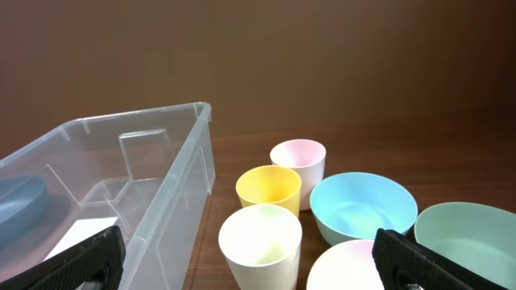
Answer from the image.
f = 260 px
Query: In the gripper frame, where vertically is the pale pink round plastic bowl @ <343, 270> compared with the gripper's line of pointing?
Result: I'd say 15.0 cm down.
Query: The mint green round bowl @ <464, 229>: still ahead of the fingertips after they advance 30 cm in the direction they face? True or false?
Result: false
Query: In this image, how far are the gripper's fingertips from the blue bowl @ <360, 202>?
Result: 31.0 cm away.
Query: Looking down the gripper's axis, how far ahead of the tips is the pale pink round plastic bowl @ <343, 270>?
Result: It's 11.2 cm.
Query: Which way to the mint green round bowl @ <464, 229> from the tool tip, left or right?
Result: It's right for the mint green round bowl @ <464, 229>.
